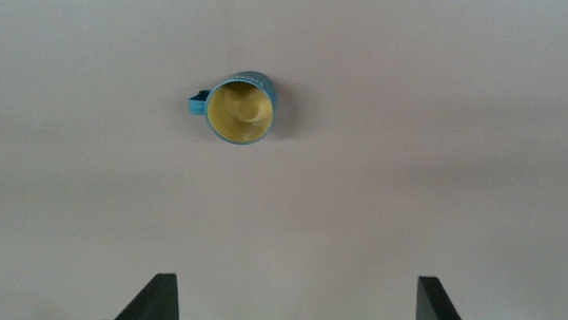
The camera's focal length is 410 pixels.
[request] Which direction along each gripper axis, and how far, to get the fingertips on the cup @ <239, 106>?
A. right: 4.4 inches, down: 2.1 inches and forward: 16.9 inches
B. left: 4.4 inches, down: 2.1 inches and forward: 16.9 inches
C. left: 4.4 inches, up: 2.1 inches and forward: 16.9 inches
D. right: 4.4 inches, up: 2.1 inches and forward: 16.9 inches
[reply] C
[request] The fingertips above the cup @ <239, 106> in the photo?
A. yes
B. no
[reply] B
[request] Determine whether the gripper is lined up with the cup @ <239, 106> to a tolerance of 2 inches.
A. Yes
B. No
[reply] B
